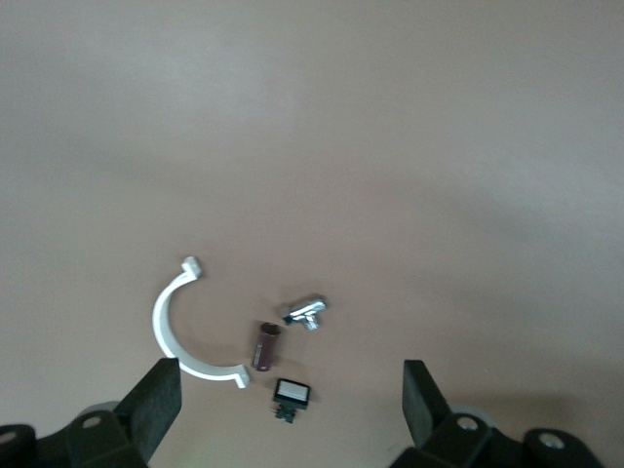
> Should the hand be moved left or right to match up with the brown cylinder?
left
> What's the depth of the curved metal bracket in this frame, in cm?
53.3
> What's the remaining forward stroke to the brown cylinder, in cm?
34.1
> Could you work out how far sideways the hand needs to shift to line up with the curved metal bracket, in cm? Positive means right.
-19.6
